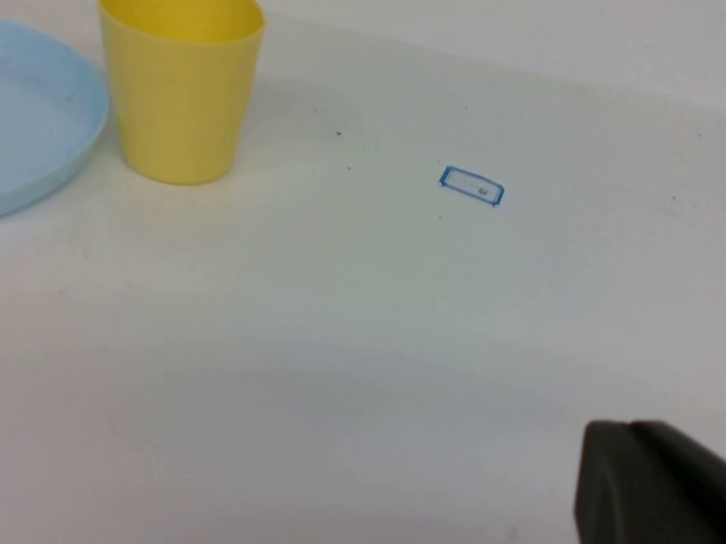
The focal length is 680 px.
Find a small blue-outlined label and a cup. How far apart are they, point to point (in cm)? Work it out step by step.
Small blue-outlined label: at (471, 187), depth ≈ 38.8 cm
Cup: at (183, 90), depth ≈ 29.5 cm
Gap across the image ≈ 14.2 cm
Depth gap = 38.8 − 29.5 = 9.3 cm
Straight-line distance = √(gap across the image² + depth gap²) = √(14.2² + 9.3²) = 17.0 cm
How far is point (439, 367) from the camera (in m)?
0.29
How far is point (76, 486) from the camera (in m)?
0.22
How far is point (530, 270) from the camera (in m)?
0.35
